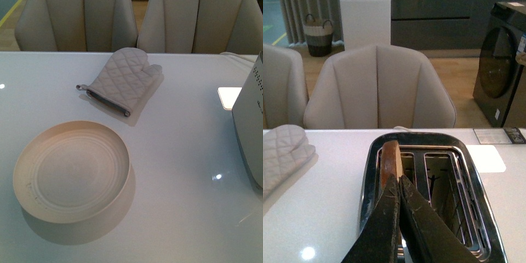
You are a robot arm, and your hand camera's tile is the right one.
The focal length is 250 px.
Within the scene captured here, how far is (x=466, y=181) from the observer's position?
1.075ft

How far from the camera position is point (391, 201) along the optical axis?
0.082 m

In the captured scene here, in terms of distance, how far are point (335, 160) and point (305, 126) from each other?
21.6 centimetres

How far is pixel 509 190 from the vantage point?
1.842 ft

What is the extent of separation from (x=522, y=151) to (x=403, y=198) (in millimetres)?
670

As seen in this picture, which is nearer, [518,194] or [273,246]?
[273,246]

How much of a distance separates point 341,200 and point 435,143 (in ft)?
0.855

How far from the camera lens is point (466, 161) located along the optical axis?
0.351m

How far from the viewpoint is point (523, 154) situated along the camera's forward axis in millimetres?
661

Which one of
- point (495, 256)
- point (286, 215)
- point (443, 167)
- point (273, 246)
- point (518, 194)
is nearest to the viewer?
point (495, 256)

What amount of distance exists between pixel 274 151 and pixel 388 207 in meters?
0.591

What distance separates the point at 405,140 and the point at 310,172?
306mm

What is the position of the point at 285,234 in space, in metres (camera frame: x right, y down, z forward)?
(-0.206, 0.194, 0.450)

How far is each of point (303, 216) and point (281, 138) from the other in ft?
0.781

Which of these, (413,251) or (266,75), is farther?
(266,75)

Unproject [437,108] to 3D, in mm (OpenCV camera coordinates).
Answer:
(138, -75, 810)

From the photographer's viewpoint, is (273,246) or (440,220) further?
(273,246)

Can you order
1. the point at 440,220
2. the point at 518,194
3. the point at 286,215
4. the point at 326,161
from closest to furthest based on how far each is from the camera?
the point at 440,220
the point at 286,215
the point at 518,194
the point at 326,161

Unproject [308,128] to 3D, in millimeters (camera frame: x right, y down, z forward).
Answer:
(-272, -11, 758)

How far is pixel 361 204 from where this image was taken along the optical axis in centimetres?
28.3

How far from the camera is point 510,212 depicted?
1.701ft

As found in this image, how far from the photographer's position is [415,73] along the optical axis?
0.838 m

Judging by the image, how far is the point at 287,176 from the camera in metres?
0.540
